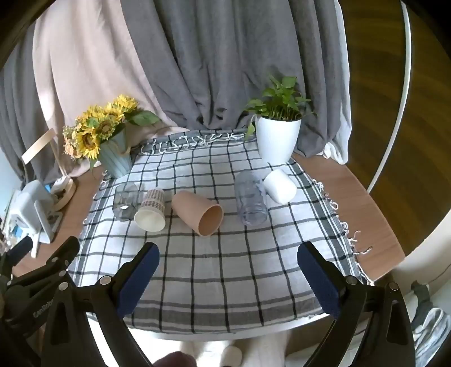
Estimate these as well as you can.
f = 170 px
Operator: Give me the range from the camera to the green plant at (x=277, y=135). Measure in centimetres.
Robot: It's about 45.7 centimetres away.
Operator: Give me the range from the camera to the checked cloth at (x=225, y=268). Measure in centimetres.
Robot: It's about 31.5 centimetres away.
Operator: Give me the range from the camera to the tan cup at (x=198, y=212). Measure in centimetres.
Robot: It's about 33.1 centimetres away.
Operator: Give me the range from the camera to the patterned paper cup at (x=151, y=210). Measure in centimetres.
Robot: It's about 34.3 centimetres away.
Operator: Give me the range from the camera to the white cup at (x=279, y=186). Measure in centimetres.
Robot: It's about 39.1 centimetres away.
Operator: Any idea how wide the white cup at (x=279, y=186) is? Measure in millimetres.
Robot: Just about 84 millimetres.
